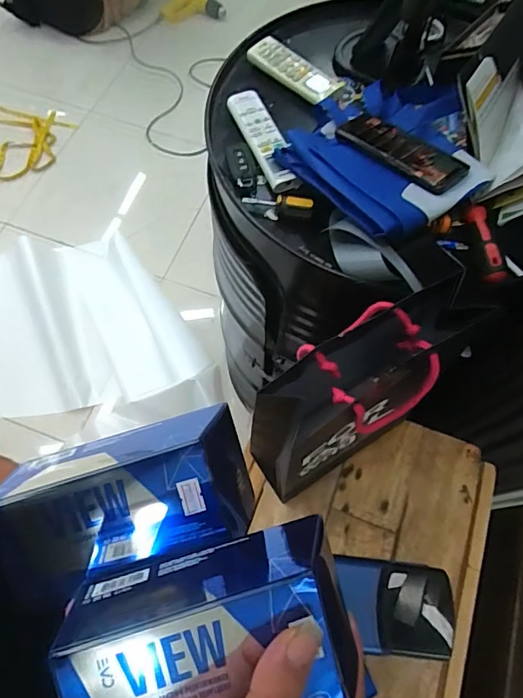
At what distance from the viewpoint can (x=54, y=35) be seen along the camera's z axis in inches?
83.70

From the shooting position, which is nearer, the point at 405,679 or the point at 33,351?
the point at 405,679

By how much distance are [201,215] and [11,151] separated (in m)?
0.854

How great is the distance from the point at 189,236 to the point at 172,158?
416 millimetres

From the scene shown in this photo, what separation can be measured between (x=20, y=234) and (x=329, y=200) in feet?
4.672

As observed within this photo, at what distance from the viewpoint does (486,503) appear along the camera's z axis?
0.667 meters

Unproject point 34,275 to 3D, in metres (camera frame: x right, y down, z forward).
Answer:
(-0.803, -0.261, 1.666)

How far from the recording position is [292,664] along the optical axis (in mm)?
203

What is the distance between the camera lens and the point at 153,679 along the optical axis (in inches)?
8.20

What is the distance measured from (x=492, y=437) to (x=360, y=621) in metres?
0.404

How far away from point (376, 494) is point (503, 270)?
0.323 meters

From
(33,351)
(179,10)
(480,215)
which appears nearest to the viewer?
(480,215)

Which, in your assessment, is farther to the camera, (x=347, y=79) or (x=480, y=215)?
(x=347, y=79)

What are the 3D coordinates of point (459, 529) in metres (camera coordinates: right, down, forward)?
(0.253, 0.229, 0.599)

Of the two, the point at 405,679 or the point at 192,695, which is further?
the point at 405,679

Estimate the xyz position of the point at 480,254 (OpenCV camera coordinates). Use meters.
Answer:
(0.265, -0.114, 0.569)

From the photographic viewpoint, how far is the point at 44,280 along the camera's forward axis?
167.0 centimetres

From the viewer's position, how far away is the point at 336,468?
628mm

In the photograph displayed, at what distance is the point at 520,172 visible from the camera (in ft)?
1.837

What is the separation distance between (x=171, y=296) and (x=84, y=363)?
1.368 feet

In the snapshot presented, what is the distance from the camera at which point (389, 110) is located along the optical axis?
663mm

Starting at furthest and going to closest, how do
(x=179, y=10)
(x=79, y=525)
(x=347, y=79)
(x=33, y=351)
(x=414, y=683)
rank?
(x=179, y=10), (x=33, y=351), (x=347, y=79), (x=414, y=683), (x=79, y=525)

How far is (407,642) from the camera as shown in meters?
0.509
